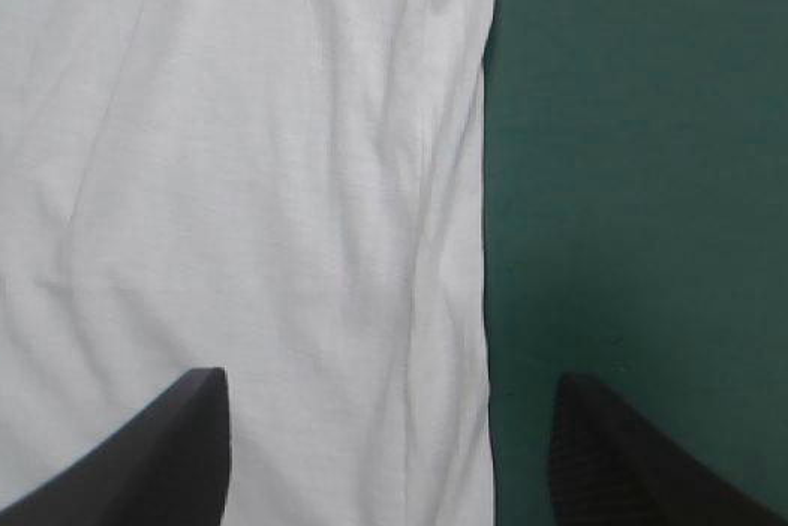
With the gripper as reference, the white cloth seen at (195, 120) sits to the left.
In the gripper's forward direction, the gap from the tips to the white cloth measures 21.3 centimeters.
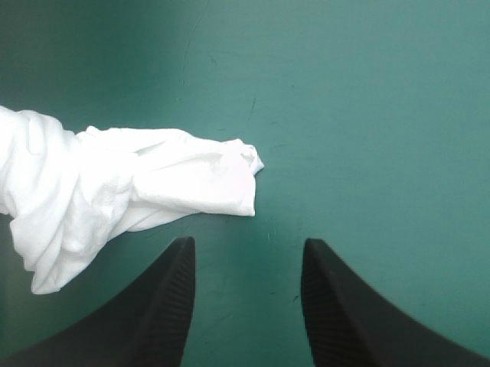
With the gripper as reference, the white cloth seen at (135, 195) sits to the left.
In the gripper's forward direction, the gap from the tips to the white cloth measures 18.2 centimeters.
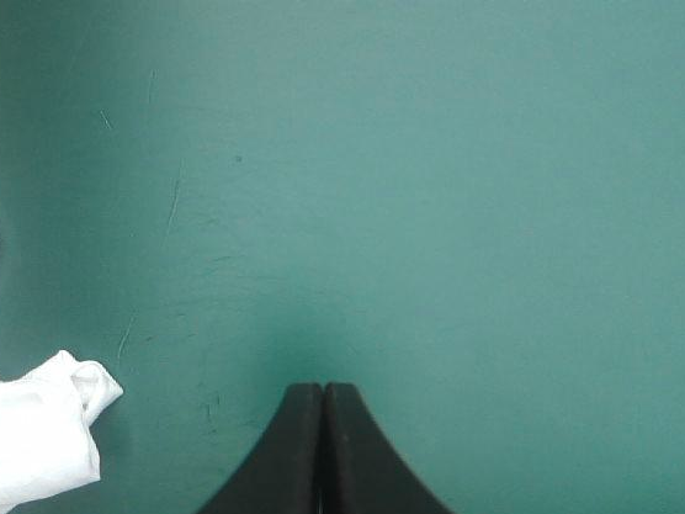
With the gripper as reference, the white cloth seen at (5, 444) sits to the left.
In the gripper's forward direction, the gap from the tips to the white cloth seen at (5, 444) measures 14.3 centimeters.
